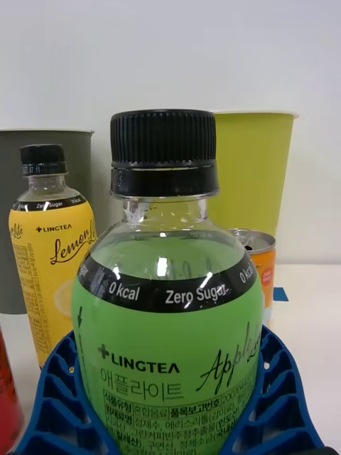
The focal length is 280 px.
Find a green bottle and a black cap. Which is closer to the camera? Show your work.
Green bottle: at (167, 324), depth ~ 7.5 cm
Black cap: at (33, 158), depth ~ 19.6 cm
Comparison: 7.5 < 19.6
Closer to the camera: green bottle
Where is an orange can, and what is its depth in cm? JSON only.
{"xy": [262, 250], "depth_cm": 18.5}
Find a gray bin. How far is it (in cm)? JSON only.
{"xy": [77, 149], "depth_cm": 34.2}
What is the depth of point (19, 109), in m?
0.443
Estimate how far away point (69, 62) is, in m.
0.412
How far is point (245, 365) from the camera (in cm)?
8.8
